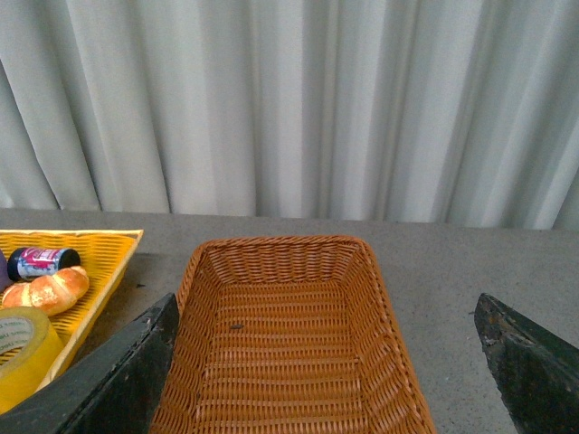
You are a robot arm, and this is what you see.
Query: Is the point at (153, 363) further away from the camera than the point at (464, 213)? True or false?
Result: False.
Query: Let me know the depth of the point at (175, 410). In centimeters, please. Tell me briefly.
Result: The camera depth at the point at (175, 410) is 32.4cm.
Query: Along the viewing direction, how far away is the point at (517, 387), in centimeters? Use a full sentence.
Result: The z-distance from the camera to the point at (517, 387) is 8.2cm.
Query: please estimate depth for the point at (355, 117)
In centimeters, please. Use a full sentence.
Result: The estimated depth of the point at (355, 117) from the camera is 61.3cm.
